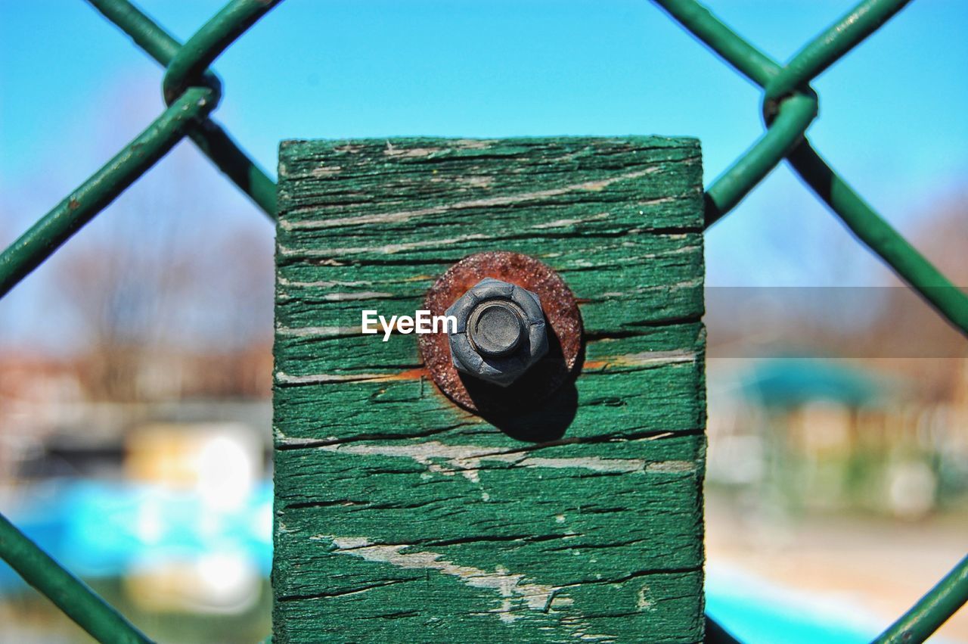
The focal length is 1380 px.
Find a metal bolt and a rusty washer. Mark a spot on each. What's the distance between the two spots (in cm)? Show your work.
Metal bolt: at (497, 331), depth ≈ 18.6 cm
Rusty washer: at (502, 333), depth ≈ 18.6 cm
Offset across the image ≈ 0.1 cm
Depth offset = 18.6 - 18.6 = 0.0 cm
Distance = sqrt(offset across the image^2 + depth offset^2) = sqrt(0.1^2 + 0.0^2) = 0.1 cm
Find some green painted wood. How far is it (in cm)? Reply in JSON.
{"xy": [466, 477], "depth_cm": 19.1}
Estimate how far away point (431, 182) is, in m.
0.196
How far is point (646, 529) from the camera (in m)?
0.193
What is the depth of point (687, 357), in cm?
19.5
